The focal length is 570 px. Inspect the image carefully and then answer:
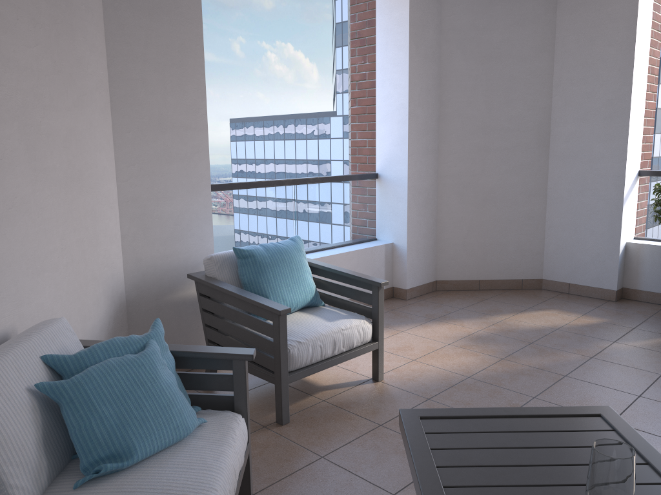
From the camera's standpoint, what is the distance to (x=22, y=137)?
2120 mm

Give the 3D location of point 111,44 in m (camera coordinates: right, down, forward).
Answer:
(-1.13, -1.05, 2.94)

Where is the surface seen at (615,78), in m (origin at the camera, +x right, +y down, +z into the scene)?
(2.31, -1.37, 4.65)

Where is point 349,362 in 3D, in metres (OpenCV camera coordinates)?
(0.12, 0.73, 3.61)

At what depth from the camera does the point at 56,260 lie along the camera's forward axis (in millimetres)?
2367

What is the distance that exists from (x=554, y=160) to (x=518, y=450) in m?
3.96

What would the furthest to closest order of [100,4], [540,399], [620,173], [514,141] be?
[514,141] > [620,173] > [540,399] > [100,4]

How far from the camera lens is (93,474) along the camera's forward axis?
1.63 meters

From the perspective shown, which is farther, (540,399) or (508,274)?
(508,274)

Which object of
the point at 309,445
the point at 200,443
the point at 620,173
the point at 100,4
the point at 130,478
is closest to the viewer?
the point at 130,478

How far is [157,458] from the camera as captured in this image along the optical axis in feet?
5.72

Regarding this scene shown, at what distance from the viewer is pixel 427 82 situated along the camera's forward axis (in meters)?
4.87

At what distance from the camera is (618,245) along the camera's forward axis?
15.8 feet

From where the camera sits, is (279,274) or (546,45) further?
(546,45)

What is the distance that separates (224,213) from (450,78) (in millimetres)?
2402

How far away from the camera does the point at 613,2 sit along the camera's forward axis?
15.0ft

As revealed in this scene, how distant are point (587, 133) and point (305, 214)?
8.22 feet

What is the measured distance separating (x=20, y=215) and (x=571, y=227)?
14.5 feet

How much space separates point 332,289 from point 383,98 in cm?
211

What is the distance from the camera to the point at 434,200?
514 cm

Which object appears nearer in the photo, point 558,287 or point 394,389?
point 394,389

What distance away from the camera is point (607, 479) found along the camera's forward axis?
3.63 feet

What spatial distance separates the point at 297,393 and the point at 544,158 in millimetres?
3287
